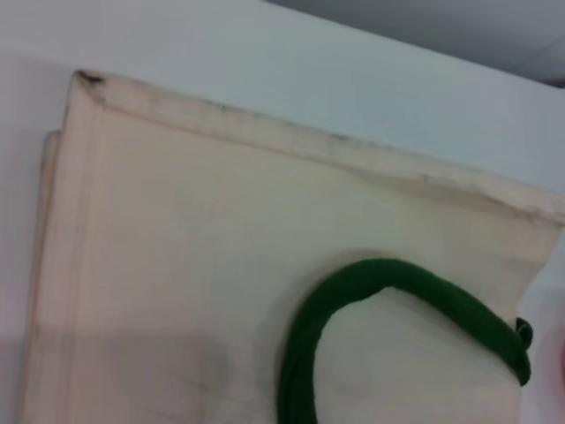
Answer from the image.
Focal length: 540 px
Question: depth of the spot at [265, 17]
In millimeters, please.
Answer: 332 millimeters.

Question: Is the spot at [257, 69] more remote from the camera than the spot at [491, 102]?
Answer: No.

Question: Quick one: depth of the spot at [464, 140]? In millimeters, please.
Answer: 398 millimeters.

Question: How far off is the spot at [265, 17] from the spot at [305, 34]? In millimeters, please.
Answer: 29 millimeters.

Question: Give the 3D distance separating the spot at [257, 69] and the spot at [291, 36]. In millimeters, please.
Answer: 35 millimeters.

